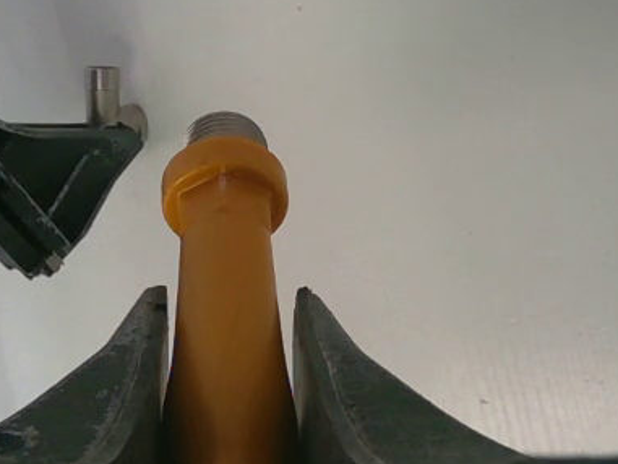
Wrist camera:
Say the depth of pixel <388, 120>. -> about 11.4 inches
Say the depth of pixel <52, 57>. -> about 17.0 inches
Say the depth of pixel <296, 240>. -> about 13.2 inches
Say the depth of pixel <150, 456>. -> about 3.5 inches
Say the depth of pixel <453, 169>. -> about 10.9 inches
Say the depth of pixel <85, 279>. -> about 18.2 inches
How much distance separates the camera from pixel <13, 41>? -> about 18.0 inches
